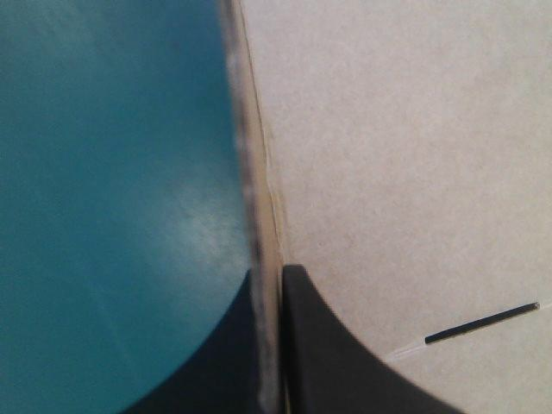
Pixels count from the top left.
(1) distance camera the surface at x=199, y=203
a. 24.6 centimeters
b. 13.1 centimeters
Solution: a
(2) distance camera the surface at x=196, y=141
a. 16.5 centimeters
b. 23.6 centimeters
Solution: b
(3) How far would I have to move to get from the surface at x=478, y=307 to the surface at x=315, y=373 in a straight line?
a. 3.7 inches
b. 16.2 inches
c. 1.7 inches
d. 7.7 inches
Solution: d
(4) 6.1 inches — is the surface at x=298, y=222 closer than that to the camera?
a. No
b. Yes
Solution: a
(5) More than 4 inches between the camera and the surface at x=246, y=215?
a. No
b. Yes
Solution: b
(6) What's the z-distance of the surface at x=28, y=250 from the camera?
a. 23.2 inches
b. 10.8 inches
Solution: b
